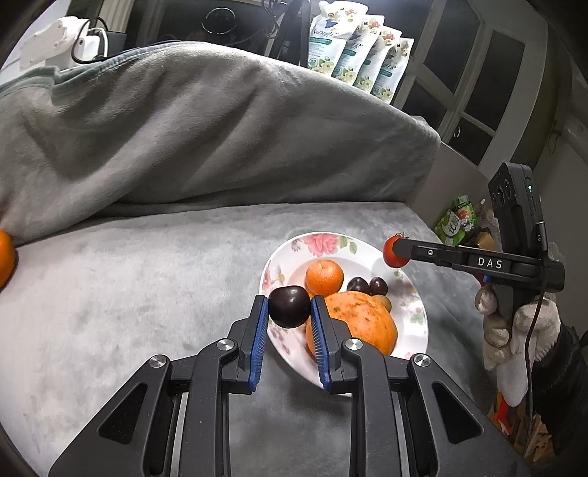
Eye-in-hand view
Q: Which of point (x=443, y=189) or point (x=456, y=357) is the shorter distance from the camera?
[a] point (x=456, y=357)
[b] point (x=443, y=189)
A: [a] point (x=456, y=357)
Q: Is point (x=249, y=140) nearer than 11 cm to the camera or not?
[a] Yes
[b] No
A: [b] No
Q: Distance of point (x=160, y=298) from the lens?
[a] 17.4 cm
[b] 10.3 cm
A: [a] 17.4 cm
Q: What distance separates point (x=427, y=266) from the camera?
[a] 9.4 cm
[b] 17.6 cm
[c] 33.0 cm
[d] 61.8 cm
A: [c] 33.0 cm
